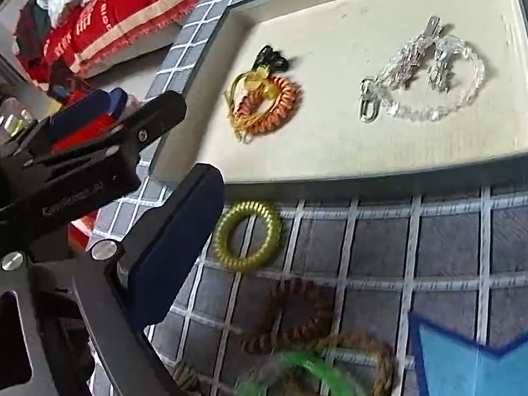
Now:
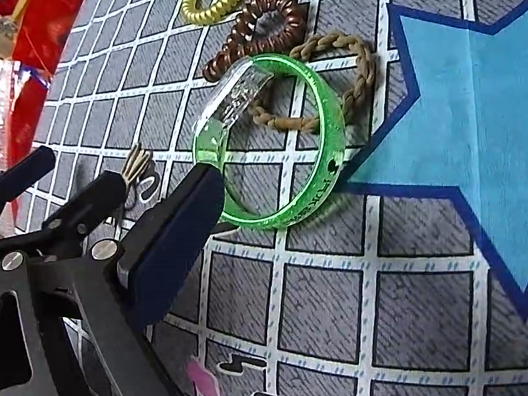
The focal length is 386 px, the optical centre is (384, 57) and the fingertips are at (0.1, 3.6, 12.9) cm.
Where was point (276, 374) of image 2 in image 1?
out of view
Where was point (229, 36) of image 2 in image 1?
[259, 317]
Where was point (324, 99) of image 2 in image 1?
out of view
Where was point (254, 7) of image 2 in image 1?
[283, 293]
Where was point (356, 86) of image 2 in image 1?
[375, 389]
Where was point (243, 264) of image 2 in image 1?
out of view
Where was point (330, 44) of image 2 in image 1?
[354, 343]
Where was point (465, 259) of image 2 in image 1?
out of view
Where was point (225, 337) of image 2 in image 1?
out of view
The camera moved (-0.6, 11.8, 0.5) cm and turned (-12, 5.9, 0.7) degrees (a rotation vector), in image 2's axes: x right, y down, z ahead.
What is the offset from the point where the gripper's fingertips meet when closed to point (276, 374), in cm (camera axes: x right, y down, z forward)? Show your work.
Match in image 1: out of view, so can't triangulate
Estimated depth ≈ 11.0 cm
Right of the camera ≈ -4.3 cm
Down from the camera ≈ 12.6 cm
From the fingertips = (right, down, depth) - fingertips = (-4.3, 12.6, 11.0) - (0.1, 3.6, 12.9) = (-4.4, 9.0, -1.9) cm
Between the fingers? no
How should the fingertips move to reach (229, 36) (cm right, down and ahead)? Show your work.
Match in image 1: (259, 317)
Lens distortion: too large to triangulate
Estimated depth ≈ 19.7 cm
Right of the camera ≈ -8.4 cm
Down from the camera ≈ -1.1 cm
From the fingertips = (right, down, depth) - fingertips = (-8.4, -1.1, 19.7) - (0.1, 3.6, 12.9) = (-8.5, -4.7, 6.8) cm
Between the fingers? no
